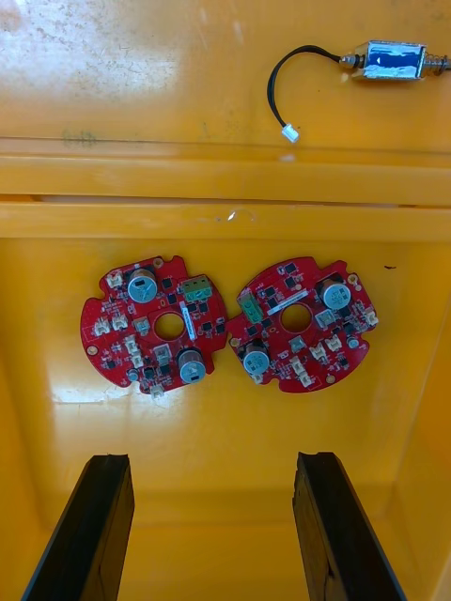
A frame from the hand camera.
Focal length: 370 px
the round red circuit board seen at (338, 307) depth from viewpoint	8.5 in
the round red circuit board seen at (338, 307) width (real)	3.5 in
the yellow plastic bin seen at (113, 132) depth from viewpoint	7.8 in
